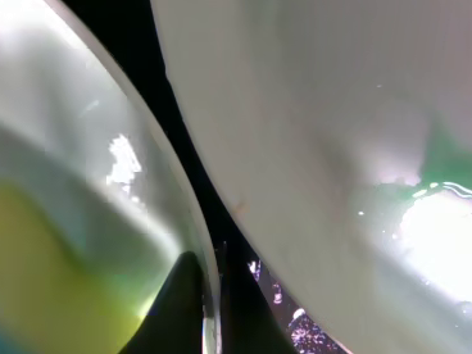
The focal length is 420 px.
- Which side of the sponge at (18,271) do I nudge, right or left, so it ends up closer to the middle of the image?
= left
- Suppose a half-photo thumbnail must exclude the part of the green-smeared plate at (466,200). Which half, left or right, should it show?
= left
